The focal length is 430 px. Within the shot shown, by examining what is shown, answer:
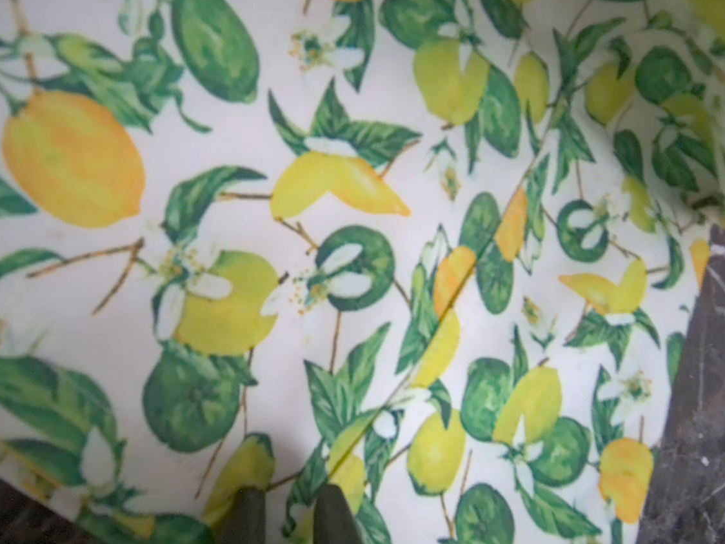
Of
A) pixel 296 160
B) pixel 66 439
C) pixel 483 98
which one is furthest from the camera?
pixel 483 98

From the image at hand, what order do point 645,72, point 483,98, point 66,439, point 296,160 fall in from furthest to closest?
point 645,72
point 483,98
point 296,160
point 66,439

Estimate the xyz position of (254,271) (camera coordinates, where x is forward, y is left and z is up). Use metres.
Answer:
(0.090, 0.024, 0.000)

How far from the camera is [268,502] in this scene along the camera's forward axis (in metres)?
0.09

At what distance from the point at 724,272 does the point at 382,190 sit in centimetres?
20.7

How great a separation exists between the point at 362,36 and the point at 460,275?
62 mm

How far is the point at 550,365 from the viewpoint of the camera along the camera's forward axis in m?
0.14

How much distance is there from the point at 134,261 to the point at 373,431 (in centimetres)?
6.7

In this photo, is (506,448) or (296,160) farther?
(506,448)

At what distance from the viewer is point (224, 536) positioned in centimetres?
7.4

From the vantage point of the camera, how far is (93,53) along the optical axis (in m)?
0.07

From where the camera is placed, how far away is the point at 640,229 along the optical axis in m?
0.17

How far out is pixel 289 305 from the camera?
9.5 cm

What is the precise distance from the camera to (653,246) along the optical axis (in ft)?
0.56

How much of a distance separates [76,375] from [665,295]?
0.19 metres

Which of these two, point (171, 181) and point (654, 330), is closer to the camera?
point (171, 181)

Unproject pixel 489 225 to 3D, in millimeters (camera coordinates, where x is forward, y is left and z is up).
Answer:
(128, -34, 12)

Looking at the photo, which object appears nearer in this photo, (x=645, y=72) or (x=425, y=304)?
(x=425, y=304)

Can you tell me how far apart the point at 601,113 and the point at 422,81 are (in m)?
0.07

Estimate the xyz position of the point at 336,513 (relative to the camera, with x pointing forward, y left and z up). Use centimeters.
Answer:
(8.4, 0.6, -4.3)

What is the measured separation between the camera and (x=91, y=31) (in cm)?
7.1

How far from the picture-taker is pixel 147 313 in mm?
77

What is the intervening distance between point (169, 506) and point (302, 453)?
0.03 meters
